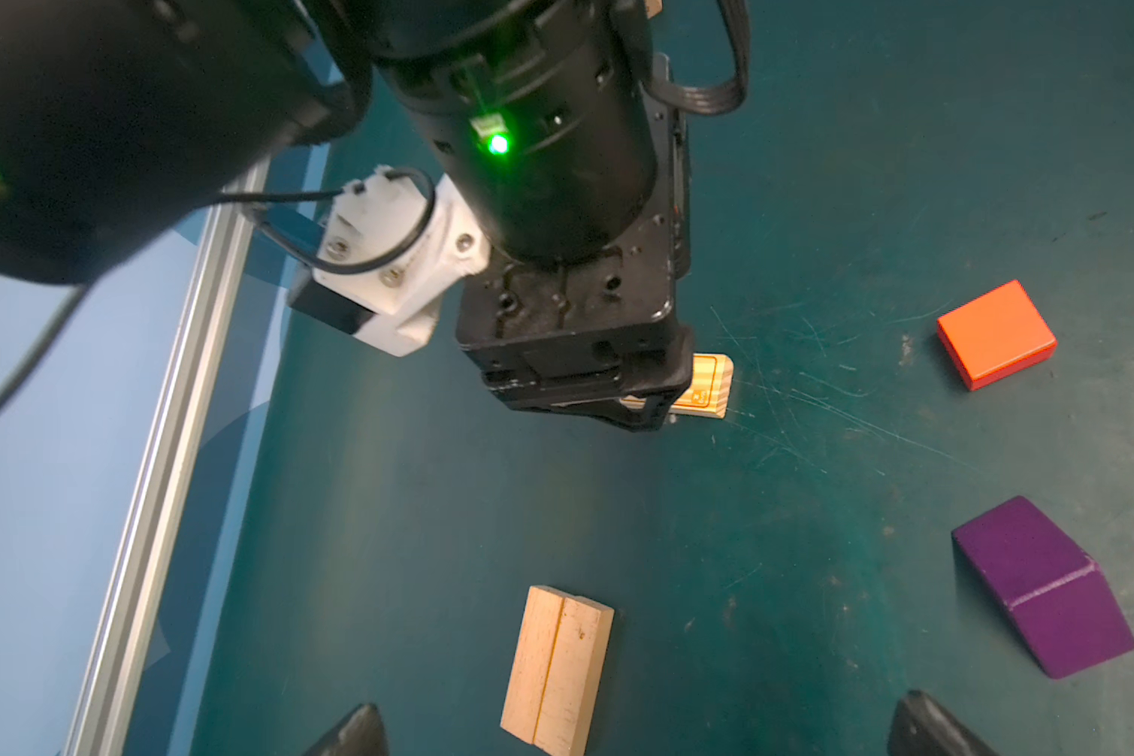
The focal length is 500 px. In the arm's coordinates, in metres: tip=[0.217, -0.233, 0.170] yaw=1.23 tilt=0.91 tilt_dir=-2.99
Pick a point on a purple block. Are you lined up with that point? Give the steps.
Purple block: at (1047, 583)
Where the gripper would land if it went straight down: (814, 648)
Offset right in the image ≈ 0.085 m
Offset up in the image ≈ 0.025 m
Image right, in the arm's axes = (cos(yaw), sin(yaw)) = (cos(1.23), sin(1.23)) = (0.334, 0.942)
Image up, in the arm's axes = (-sin(yaw), cos(yaw)) = (-0.942, 0.334)
Move = offset right · image right + offset up · image up = 0.085 · (0.334, 0.942) + 0.025 · (-0.942, 0.334) = (0.005, 0.088) m
Goal = tip + move = (0.217, -0.233) + (0.005, 0.088) = (0.222, -0.145) m
Length of the move = √(0.005² + 0.088²) = 0.088 m
Lined up (within 0.02 m)? 0.088 ≥ 0.02, so no
